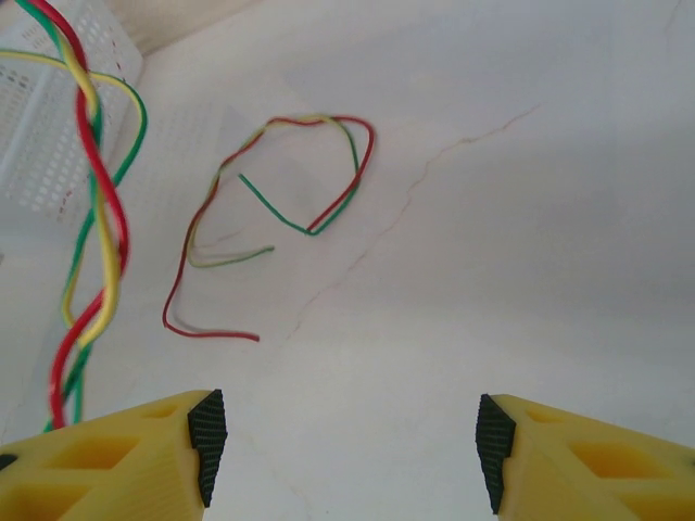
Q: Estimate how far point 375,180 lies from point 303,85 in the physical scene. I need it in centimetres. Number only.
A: 13.8
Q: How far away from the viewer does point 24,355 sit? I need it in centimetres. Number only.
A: 46.8
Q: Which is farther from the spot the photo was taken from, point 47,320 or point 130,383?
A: point 47,320
